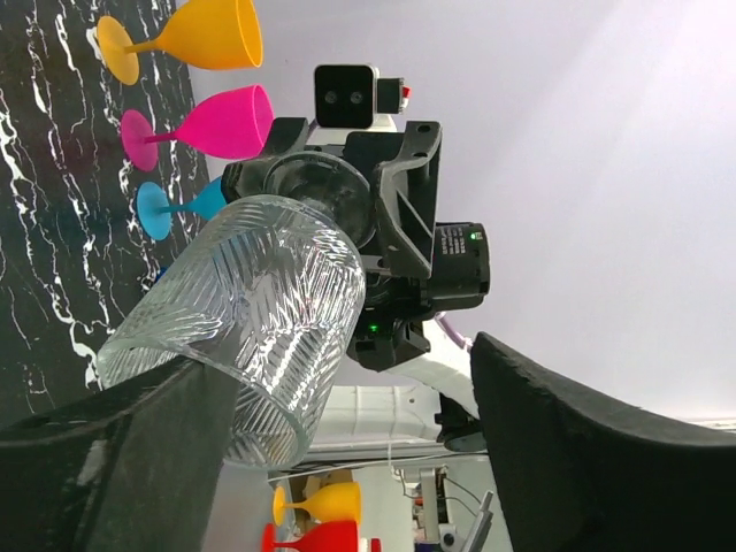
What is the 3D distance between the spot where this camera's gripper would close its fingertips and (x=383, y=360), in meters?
0.242

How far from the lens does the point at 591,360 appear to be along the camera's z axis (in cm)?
82.4

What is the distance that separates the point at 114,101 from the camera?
0.516m

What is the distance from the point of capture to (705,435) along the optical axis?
64mm

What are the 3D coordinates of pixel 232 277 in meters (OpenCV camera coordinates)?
(-0.037, 0.000, 0.130)

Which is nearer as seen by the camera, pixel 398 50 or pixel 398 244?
pixel 398 244

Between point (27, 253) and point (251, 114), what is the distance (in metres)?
0.258

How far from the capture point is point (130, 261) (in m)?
0.517

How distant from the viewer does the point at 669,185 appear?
2.383ft

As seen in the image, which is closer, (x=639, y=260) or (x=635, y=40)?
(x=635, y=40)

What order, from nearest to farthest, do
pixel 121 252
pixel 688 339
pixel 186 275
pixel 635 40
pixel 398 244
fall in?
pixel 186 275 < pixel 398 244 < pixel 121 252 < pixel 635 40 < pixel 688 339

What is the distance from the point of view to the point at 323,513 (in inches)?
35.32

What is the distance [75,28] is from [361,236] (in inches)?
18.20

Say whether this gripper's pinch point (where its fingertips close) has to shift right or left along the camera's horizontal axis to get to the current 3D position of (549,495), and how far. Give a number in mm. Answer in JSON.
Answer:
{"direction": "right", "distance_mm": 38}

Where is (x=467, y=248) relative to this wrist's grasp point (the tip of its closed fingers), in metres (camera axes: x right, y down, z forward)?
(0.079, -0.041, 0.176)

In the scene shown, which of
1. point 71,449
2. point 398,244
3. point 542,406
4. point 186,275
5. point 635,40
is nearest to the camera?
point 71,449

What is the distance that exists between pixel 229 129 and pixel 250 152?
0.111 feet

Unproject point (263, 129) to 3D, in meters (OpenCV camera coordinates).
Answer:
(-0.118, -0.185, 0.554)

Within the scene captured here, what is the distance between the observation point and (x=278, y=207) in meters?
0.156

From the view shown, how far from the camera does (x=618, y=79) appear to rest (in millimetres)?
694

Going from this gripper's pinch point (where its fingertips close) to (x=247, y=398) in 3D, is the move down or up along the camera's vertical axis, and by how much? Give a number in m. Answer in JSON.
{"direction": "down", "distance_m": 0.019}

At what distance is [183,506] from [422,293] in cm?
26.0

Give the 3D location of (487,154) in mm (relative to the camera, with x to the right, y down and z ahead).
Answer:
(211, -206, 746)

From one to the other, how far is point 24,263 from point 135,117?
26.1 centimetres

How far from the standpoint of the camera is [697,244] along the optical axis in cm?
74.7

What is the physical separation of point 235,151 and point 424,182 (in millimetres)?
342
